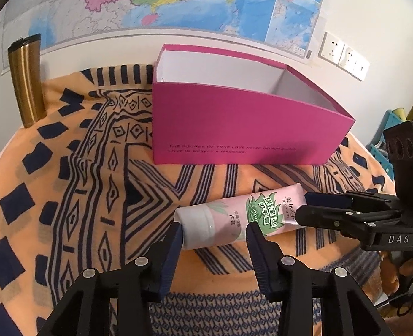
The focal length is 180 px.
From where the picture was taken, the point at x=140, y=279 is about 64 mm away.
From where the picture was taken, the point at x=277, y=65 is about 360 mm away.
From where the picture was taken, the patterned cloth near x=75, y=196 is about 164 mm away.
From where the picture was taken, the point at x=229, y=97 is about 168 mm away.
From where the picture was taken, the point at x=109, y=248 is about 136 mm away.
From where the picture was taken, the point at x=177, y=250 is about 98 mm away.
